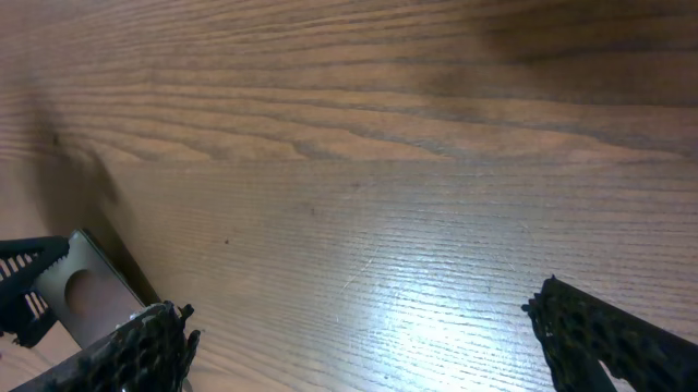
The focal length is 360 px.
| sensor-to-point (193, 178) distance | 0.295 metres |
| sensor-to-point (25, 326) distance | 0.331 metres |
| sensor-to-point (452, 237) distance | 0.209 metres |
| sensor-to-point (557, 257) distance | 0.187 metres |
